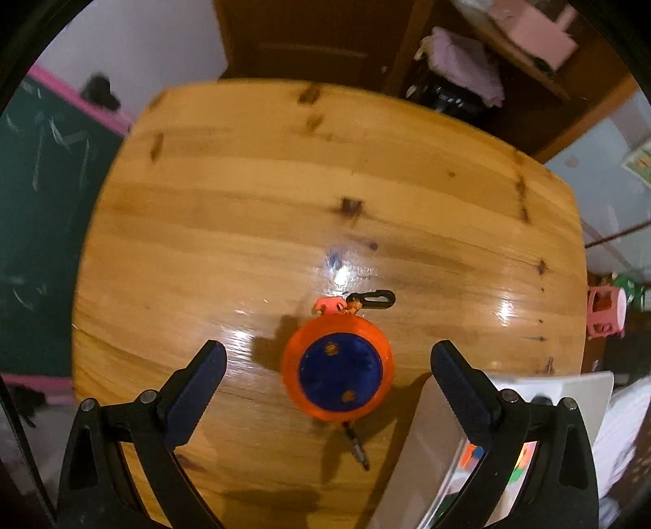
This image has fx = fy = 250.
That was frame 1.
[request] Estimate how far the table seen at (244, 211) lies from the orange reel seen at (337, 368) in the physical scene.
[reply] Approx. 13.8 centimeters
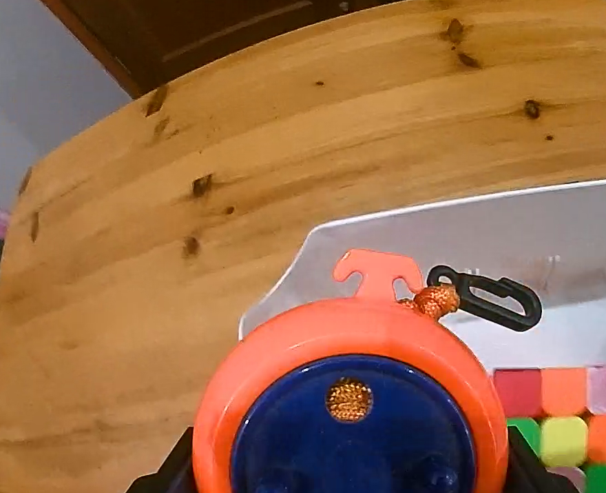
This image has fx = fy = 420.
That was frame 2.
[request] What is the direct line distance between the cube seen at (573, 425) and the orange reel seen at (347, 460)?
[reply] Approx. 9.4 centimeters
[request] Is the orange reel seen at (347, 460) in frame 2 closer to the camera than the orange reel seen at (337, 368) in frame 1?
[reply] Yes
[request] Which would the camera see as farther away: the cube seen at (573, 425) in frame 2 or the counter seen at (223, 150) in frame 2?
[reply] The counter
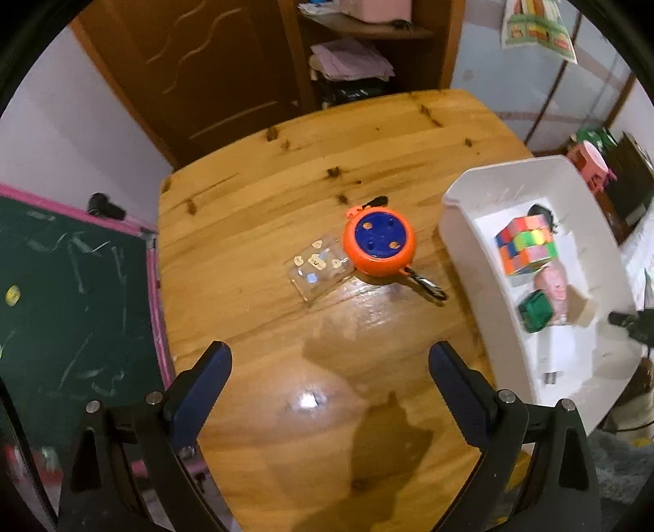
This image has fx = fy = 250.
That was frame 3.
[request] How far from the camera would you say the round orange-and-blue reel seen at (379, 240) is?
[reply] Approx. 24.6 centimeters
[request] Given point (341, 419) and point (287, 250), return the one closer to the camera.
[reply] Point (341, 419)
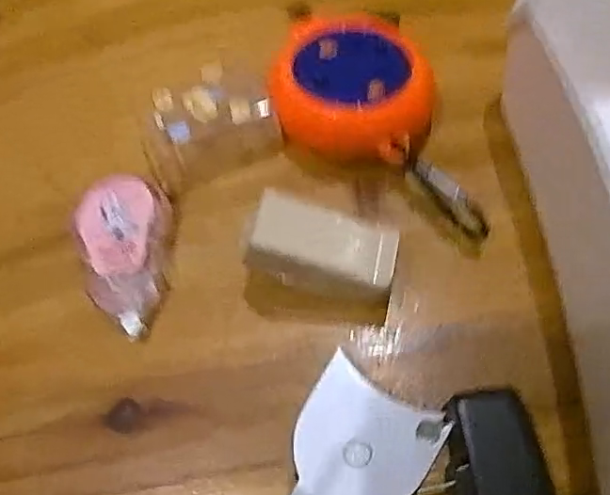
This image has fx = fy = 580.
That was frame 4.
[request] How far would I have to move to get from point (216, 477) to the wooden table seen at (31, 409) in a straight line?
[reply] Approx. 9.3 centimeters
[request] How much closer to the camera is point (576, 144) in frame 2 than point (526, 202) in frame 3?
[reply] 5.8 centimeters
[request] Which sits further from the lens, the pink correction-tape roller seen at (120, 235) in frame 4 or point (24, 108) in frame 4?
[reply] Point (24, 108) in frame 4
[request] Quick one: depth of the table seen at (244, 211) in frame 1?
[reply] Approx. 19.2 centimeters
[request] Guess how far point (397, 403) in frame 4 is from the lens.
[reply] Approx. 20.5 centimeters
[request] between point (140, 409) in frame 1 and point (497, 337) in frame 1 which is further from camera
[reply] Point (497, 337) in frame 1
